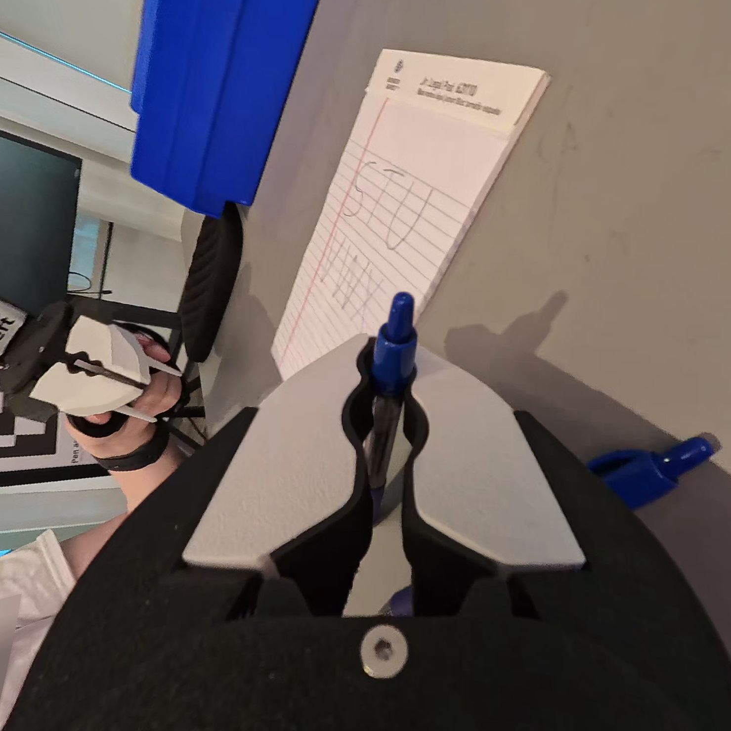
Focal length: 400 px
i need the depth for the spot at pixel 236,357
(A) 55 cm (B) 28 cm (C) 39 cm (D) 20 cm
(C) 39 cm
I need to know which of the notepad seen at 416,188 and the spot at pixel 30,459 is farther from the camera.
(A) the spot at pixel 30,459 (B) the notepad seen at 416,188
(A) the spot at pixel 30,459
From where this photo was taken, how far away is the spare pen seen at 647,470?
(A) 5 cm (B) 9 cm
(B) 9 cm
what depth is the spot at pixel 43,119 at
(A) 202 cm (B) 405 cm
(A) 202 cm
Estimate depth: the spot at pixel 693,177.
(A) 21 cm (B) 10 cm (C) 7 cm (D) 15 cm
(B) 10 cm
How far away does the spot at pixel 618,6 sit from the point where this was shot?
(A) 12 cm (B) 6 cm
(A) 12 cm
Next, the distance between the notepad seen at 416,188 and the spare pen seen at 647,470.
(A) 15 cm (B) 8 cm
(A) 15 cm
